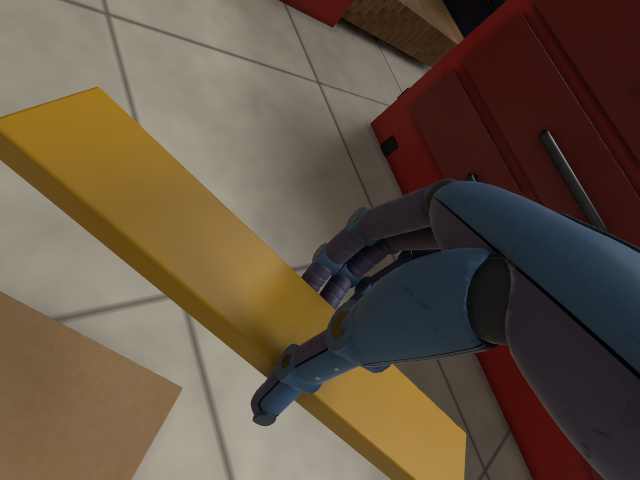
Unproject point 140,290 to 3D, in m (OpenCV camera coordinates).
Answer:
(-0.272, 0.077, 0.498)

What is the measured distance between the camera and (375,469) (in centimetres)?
62.4

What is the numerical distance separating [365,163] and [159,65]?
62.1 centimetres

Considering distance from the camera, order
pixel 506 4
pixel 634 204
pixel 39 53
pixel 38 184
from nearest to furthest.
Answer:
pixel 38 184, pixel 39 53, pixel 634 204, pixel 506 4

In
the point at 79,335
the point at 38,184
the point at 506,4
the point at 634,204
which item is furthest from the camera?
the point at 506,4

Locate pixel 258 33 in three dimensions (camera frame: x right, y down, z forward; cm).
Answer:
(-18.4, -61.8, 98.3)

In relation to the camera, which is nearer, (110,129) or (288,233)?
(110,129)

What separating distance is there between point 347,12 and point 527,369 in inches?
61.80

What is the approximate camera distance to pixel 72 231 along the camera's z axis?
0.47 metres

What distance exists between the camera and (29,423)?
288mm

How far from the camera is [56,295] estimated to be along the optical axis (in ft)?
1.42

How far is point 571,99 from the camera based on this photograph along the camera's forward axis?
766 mm

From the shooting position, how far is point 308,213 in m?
0.80

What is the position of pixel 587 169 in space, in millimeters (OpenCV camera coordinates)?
(617, -163, 758)

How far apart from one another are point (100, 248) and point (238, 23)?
78.3 centimetres

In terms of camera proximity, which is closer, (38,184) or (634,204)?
(38,184)

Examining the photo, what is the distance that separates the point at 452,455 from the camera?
0.21m

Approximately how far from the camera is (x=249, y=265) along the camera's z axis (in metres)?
0.17

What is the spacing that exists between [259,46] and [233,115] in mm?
328

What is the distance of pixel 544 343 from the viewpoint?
0.06 metres

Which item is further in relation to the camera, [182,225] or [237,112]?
[237,112]

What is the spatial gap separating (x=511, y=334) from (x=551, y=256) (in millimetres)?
19

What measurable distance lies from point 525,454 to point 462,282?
117.5cm
